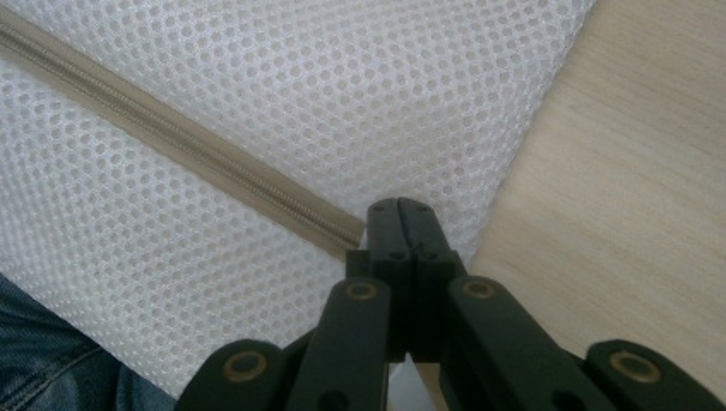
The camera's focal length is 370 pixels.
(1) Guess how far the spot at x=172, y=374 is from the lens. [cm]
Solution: 10.5 cm
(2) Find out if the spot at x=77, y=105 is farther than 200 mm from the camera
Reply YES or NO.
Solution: NO
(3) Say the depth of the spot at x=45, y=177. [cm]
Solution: 11.1 cm
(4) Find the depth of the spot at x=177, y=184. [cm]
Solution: 10.3 cm
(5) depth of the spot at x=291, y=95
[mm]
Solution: 98 mm
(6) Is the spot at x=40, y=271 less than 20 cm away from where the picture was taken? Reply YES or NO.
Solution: YES
